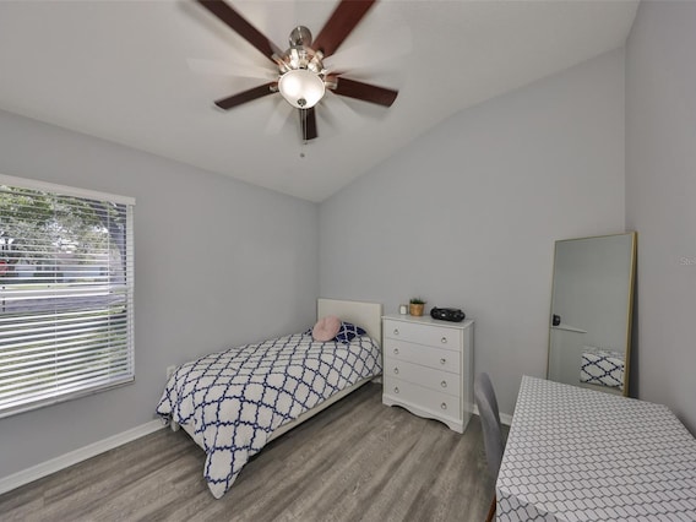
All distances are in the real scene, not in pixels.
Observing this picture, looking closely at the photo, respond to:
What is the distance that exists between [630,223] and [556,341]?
94 centimetres

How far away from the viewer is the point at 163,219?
7.41 ft

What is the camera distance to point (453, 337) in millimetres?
2357

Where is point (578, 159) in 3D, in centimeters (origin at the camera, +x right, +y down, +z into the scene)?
(174, -77, 217)

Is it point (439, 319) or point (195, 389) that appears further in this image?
point (439, 319)

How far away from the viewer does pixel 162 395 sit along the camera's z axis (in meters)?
2.20

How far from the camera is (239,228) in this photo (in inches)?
112

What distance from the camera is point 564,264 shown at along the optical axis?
85.2 inches

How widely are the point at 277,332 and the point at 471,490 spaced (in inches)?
90.5

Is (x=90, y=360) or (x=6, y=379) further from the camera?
(x=90, y=360)

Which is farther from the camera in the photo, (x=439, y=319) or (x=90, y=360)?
(x=439, y=319)

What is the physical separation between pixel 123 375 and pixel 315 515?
173 centimetres

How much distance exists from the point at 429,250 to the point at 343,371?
149 centimetres

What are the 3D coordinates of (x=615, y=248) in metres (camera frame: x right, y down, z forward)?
(1.77, -0.09, 1.92)

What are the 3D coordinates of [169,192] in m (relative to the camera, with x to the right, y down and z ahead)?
(-1.59, -0.60, 2.29)

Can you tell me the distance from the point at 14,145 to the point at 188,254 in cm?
125

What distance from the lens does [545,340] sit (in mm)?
2287

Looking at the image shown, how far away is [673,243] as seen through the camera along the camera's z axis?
53.5 inches

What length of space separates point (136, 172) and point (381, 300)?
2678mm

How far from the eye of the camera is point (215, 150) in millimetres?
2340

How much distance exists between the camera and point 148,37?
1.41 metres

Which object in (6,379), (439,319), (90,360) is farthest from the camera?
(439,319)

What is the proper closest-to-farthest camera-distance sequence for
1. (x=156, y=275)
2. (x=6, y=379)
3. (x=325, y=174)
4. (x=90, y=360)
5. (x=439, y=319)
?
1. (x=6, y=379)
2. (x=90, y=360)
3. (x=156, y=275)
4. (x=439, y=319)
5. (x=325, y=174)
